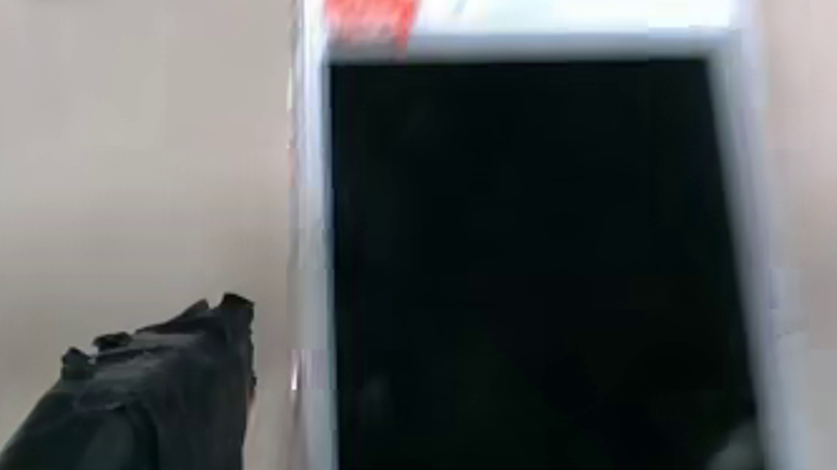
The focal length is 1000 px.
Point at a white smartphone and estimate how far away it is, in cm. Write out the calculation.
Position in the image: (463, 69)
Opposite edges: (304, 405), (781, 388)
Size in pixels = √((781 − 304)² + (405 − 388)²) = 477 px
Physical size ≈ 5.8 cm
Depth = focal length × physical size / size in pixels = 1000 × 5.8 / 477 = 12.2 cm
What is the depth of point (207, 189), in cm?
12.4
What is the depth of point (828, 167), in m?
0.13
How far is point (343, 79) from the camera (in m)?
0.13
